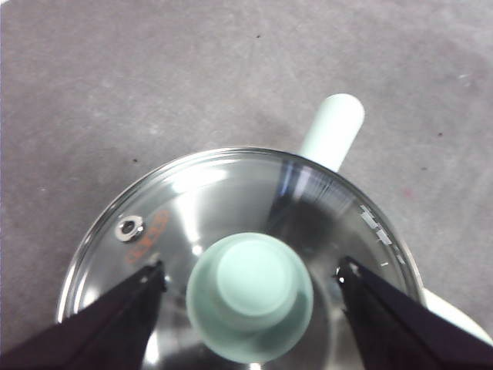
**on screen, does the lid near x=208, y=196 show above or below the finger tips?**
The lid near x=208, y=196 appears above the finger tips in the photo.

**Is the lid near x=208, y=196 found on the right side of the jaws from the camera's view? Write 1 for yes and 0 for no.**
0

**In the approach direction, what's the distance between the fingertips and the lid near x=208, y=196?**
About 0.058 m, forward only.

